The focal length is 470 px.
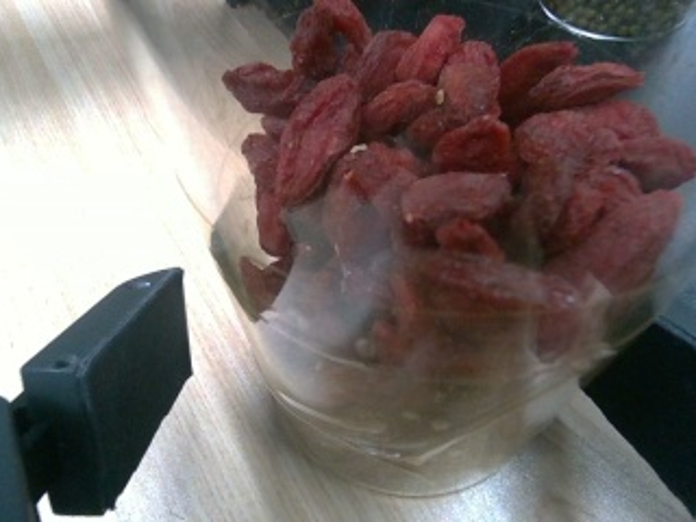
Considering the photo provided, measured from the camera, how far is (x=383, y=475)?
85 millimetres

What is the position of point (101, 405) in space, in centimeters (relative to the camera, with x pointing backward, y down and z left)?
(-6.3, 2.0, 3.3)

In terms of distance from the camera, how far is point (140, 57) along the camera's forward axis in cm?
20.8

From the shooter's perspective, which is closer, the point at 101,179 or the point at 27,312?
the point at 27,312

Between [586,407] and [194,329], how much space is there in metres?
0.090

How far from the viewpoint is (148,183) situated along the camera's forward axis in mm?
159

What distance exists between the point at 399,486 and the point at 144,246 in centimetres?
10.2

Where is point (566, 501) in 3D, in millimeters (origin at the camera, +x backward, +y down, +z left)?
(-98, 50, -45)

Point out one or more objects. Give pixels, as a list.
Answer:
- goji berry jar [455,249]

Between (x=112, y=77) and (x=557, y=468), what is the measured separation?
21.4 centimetres

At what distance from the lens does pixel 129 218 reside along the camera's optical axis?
0.491 feet

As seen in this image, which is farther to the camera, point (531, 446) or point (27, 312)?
point (27, 312)

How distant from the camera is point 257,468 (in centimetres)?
10.4

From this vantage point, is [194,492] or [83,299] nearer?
[194,492]

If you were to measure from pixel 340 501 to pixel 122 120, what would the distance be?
161 millimetres

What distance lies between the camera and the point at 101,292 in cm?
13.3

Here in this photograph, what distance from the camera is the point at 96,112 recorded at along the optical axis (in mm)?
185

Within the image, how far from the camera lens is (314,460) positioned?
0.091m
